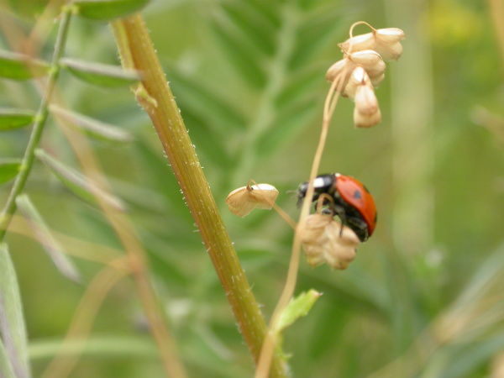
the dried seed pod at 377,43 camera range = 2.7 in.
